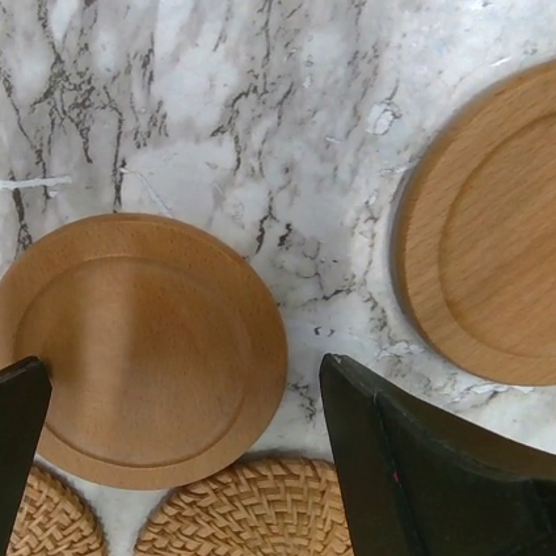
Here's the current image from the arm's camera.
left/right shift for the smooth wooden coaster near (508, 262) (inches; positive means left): -3.5
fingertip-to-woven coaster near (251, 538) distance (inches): 2.9
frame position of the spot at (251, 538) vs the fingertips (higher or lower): lower
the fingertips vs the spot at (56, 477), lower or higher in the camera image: higher
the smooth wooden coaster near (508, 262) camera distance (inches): 5.5
